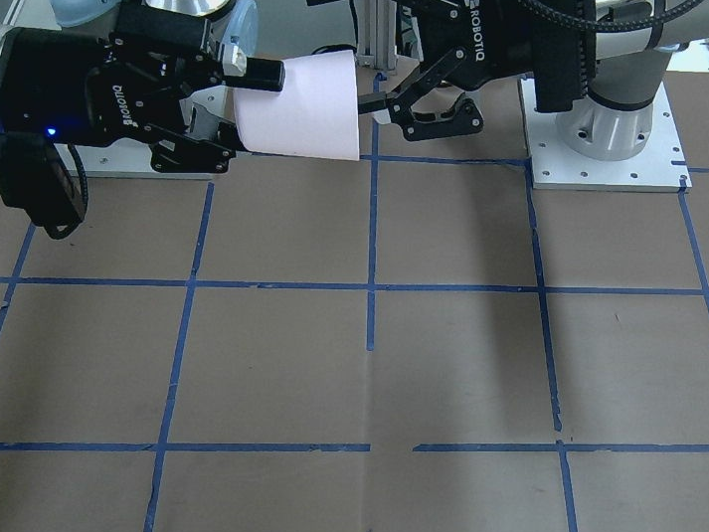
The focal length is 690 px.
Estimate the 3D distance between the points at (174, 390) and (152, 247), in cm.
23.5
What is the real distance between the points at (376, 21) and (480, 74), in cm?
72.3
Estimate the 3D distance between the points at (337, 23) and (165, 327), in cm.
171.7
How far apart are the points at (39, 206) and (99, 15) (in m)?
0.572
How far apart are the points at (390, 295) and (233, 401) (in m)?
0.253
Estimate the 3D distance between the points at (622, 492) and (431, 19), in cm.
59.3
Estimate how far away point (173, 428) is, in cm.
85.5
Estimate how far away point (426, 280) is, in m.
0.985
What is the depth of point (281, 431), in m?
0.861
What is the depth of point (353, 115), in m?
0.478
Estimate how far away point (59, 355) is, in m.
0.899
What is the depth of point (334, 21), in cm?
229.4
